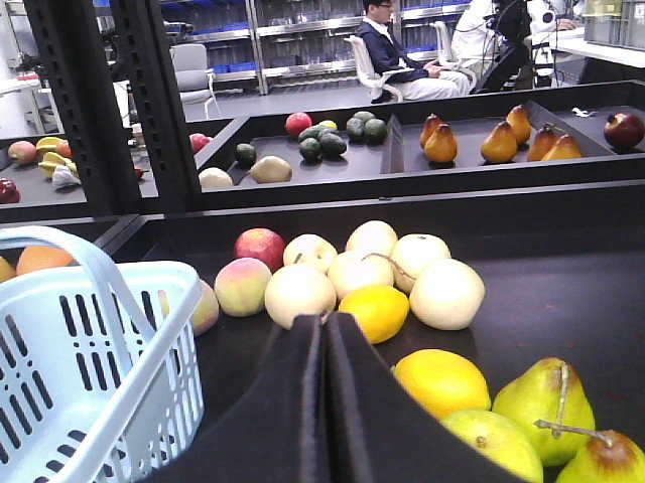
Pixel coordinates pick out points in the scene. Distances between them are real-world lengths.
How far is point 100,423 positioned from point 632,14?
7.987ft

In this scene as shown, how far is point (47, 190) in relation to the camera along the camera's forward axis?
1.298m

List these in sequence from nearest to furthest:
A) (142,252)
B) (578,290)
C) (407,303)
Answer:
(407,303), (578,290), (142,252)

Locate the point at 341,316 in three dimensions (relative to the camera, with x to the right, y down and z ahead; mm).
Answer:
(5, 20, 112)

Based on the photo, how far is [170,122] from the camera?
81.2 cm

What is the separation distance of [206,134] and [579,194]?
114.6cm

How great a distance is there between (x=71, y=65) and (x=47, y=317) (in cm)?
47.3

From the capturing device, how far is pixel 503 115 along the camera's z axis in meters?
1.493

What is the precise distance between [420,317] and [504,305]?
117mm

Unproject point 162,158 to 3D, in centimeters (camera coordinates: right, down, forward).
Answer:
(-25.9, -11.2, 81.8)

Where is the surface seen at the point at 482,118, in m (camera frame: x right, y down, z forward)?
(0.485, -0.328, 1.502)

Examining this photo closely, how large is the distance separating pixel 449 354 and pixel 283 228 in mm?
418

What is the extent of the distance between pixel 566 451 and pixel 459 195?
1.514 ft

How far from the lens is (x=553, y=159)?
862 mm

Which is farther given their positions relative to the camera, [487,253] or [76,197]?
[76,197]

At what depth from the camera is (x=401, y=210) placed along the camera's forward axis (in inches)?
30.87

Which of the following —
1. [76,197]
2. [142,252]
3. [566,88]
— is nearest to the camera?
[142,252]

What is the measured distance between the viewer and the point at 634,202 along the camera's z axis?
746mm

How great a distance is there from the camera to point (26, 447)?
1.511 ft

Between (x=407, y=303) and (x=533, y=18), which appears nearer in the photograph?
(x=407, y=303)

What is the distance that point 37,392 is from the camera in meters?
0.480

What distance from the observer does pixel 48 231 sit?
0.984ft

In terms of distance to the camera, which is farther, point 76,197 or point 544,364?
point 76,197
